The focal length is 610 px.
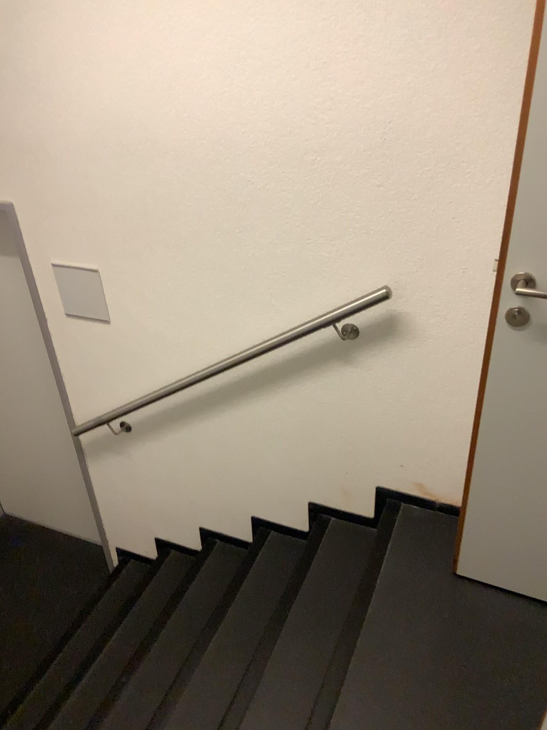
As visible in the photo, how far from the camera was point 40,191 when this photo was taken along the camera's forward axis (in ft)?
7.10

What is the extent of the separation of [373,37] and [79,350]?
165 centimetres

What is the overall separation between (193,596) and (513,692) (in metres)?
1.31

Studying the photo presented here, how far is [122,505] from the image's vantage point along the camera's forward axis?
2.94 metres

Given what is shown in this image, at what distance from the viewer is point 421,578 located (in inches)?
75.2

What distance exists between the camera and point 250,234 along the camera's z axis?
1908 mm

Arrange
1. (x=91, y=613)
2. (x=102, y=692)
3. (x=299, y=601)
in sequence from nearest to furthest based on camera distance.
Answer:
(x=299, y=601) < (x=102, y=692) < (x=91, y=613)

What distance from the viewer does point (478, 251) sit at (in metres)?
1.65

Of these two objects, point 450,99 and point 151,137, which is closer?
point 450,99

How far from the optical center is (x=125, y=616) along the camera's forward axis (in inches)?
105

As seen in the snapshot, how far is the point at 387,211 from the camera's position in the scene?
1697 millimetres

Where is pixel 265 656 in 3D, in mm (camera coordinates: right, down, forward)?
(-24, 990, 2006)

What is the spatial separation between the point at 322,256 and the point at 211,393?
769 mm

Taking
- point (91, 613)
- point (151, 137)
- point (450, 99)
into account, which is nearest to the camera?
point (450, 99)

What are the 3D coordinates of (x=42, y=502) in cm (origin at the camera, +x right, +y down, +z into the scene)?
(-132, 83, 349)

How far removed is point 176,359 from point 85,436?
715mm

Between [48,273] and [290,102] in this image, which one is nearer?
[290,102]

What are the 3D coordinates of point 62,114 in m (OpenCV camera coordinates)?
(-0.68, -0.79, 1.96)

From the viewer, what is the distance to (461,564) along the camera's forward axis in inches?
73.8

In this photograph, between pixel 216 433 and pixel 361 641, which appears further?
pixel 216 433

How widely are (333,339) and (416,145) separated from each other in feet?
2.17

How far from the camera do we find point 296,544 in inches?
97.6

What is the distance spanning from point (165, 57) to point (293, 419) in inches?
49.4
